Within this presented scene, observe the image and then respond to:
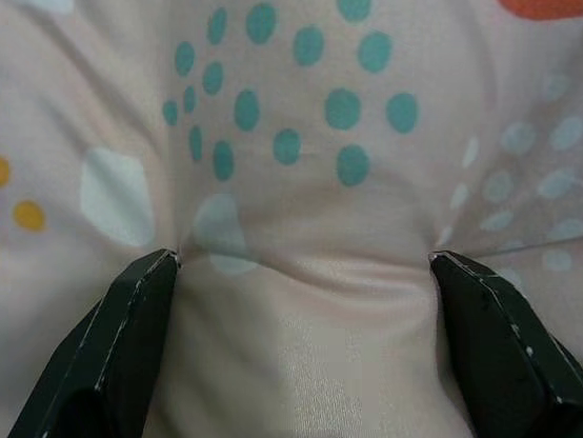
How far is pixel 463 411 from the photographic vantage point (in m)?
0.09

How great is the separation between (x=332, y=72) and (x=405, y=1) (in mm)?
17

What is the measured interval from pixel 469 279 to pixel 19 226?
0.329 ft

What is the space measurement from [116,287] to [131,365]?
17mm

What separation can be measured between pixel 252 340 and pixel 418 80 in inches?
2.30

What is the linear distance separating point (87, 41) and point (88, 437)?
0.08m

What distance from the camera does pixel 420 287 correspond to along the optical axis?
94 mm

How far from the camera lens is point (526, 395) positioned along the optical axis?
2.82 inches

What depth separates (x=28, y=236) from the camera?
0.10 m

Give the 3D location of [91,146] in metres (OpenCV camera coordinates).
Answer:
(-0.048, -0.017, 0.101)

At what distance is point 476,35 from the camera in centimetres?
7.8

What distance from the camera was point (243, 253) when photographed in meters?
0.09

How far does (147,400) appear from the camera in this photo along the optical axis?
0.08 m

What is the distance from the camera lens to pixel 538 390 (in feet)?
0.23

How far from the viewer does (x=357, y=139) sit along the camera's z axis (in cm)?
7.8

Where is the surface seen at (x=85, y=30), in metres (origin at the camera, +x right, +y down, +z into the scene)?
(-0.046, -0.043, 0.094)

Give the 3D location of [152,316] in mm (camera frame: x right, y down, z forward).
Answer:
(-28, 20, 86)
